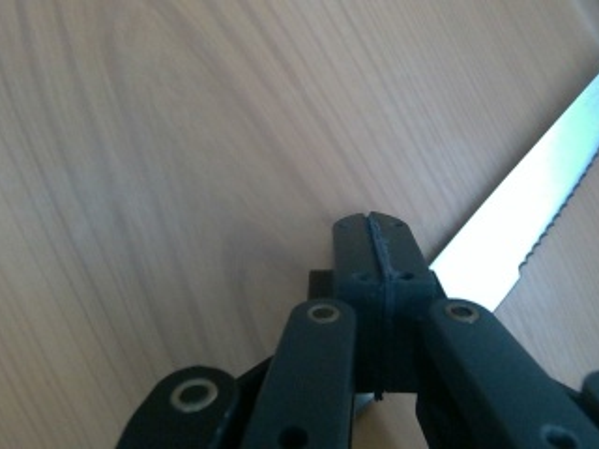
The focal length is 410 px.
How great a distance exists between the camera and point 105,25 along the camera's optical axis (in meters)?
0.122

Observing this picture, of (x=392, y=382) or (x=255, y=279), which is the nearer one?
(x=392, y=382)

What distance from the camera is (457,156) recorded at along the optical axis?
0.357 ft

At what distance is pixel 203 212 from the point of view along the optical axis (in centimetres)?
11.7

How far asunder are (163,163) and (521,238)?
0.332ft

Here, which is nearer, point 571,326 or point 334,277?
point 334,277

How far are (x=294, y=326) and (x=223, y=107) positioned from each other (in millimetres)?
74

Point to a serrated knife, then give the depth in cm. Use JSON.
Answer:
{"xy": [547, 201], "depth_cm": 10.5}

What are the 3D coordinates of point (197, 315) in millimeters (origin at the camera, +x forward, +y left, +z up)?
(116, 28, -25)

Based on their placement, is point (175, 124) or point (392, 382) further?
point (175, 124)

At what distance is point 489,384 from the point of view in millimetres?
50

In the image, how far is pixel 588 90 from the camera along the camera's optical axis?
0.104m

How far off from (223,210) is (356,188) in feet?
0.124

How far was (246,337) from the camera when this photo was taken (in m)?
0.114

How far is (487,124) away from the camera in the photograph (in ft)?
0.355

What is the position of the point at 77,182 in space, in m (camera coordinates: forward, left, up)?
(0.122, 0.064, 0.012)

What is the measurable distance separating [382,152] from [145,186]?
0.223 ft

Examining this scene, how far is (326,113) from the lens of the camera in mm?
114
